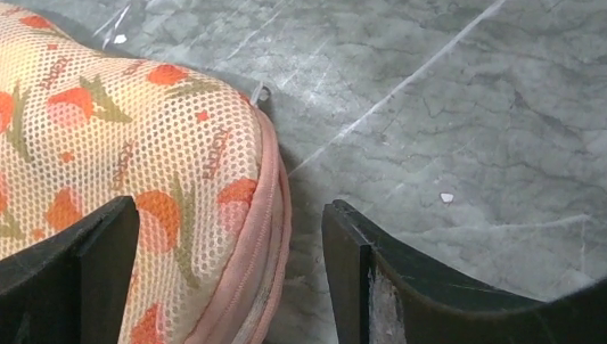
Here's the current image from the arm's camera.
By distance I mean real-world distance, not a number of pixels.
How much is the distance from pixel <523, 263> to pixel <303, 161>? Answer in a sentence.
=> A string stretched from pixel <523, 263> to pixel <303, 161> would measure 9.4 centimeters.
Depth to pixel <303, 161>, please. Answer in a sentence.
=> As far as I can tell, pixel <303, 161> is 22.3 centimeters from the camera.
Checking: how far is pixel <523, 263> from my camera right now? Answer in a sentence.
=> The depth at pixel <523, 263> is 18.7 centimeters.
